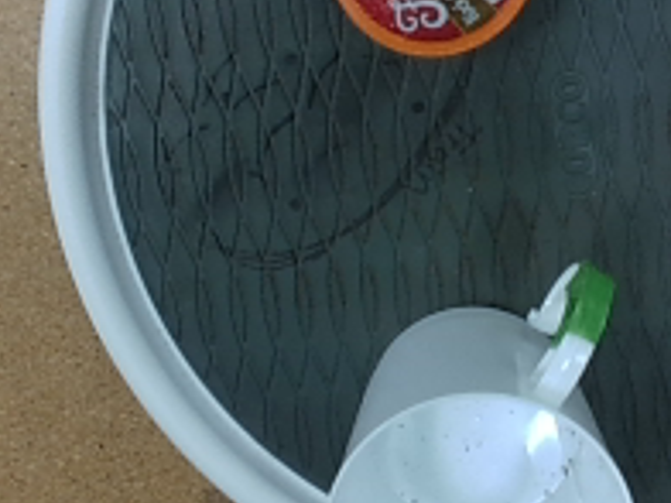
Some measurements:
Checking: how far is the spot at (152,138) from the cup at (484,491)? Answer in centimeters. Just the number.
14.3
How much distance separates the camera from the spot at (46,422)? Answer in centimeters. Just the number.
53.9
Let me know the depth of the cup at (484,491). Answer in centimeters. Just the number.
31.4
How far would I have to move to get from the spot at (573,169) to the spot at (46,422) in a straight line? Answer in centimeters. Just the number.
33.7
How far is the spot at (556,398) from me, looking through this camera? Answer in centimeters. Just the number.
24.1
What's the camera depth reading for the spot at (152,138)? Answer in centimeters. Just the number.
31.1
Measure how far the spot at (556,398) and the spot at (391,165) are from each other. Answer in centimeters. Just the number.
9.5
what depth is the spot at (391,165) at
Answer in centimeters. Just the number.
30.6
